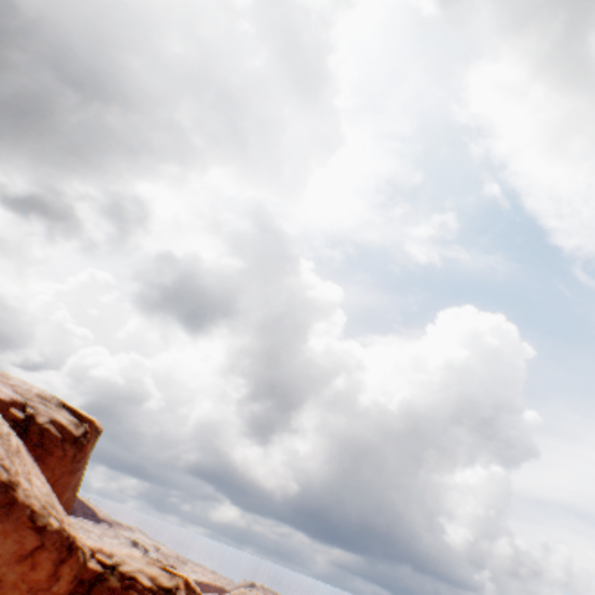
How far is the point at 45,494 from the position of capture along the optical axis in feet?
111

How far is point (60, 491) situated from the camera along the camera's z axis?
40.4 meters

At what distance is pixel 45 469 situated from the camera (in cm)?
3891

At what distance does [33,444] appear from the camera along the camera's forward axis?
38300mm

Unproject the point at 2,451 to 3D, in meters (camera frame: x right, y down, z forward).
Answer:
(-14.34, 7.86, 31.90)

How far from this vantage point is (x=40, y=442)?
38600 millimetres

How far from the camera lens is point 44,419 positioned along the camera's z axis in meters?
39.8

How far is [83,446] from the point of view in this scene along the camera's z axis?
42009 mm

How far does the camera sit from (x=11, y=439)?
3451 centimetres

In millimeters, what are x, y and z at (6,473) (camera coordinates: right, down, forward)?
(-13876, 8766, 31213)

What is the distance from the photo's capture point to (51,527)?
106 feet
